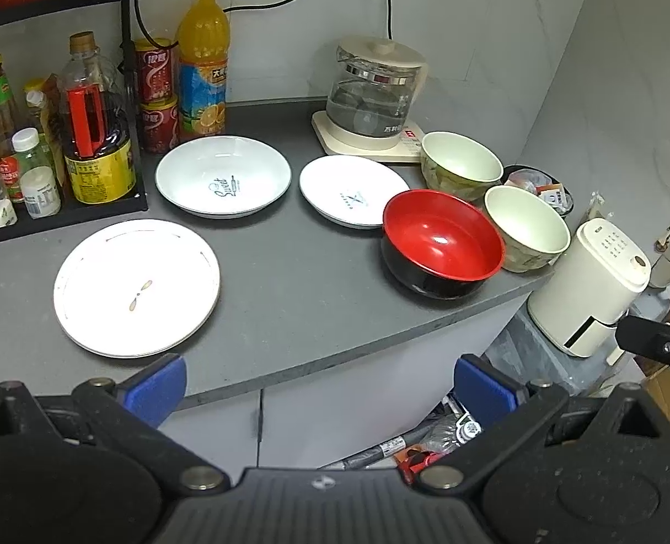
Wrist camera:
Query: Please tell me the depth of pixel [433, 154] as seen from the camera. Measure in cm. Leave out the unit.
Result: 69.7
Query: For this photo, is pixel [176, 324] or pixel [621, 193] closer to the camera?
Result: pixel [176, 324]
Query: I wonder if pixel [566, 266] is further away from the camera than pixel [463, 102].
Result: no
